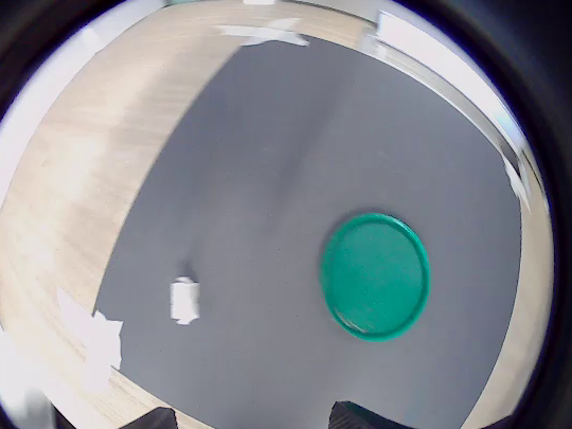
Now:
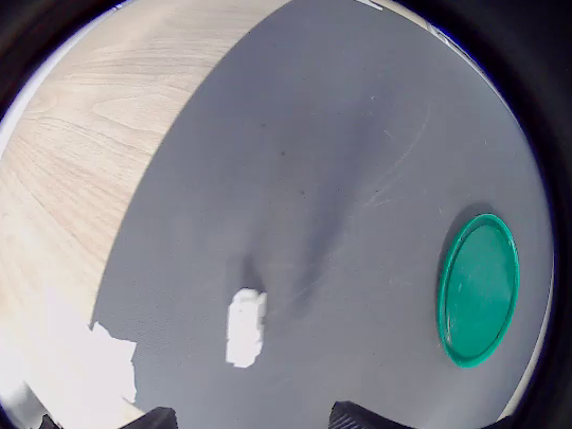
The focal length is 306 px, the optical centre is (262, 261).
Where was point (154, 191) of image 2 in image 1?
[134, 224]
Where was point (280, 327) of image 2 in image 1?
[208, 305]
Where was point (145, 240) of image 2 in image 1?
[129, 255]
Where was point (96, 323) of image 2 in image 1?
[97, 311]
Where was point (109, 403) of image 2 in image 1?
[101, 374]
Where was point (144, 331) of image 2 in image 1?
[127, 313]
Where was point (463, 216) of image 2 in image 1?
[346, 221]
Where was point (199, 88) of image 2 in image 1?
[160, 154]
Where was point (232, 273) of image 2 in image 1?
[179, 272]
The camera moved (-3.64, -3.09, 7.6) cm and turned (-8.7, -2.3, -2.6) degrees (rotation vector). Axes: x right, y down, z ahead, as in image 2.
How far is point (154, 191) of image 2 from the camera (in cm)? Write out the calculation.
Match in image 1: (134, 224)
Lens distortion: too large to triangulate
Depth ≈ 13.0 cm
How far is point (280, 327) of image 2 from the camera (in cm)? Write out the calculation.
Match in image 1: (208, 305)
Lens distortion: small
Corrected for the turn = (208, 305) rotated by (8.7, 2.3, 2.6) degrees = (220, 256)
Shift in y = 256 − 327 = -71 px
Pixels from centre = 256 − 261 = -5 px
Depth = (focal length × move down − pixels from centre × move ahead) ÷ shift = (306 × (-3.09) − (-5) × 7.6) ÷ (-71) = (-945.54 − (-38)) ÷ (-71) = -907.54 ÷ (-71) = 12.8 cm
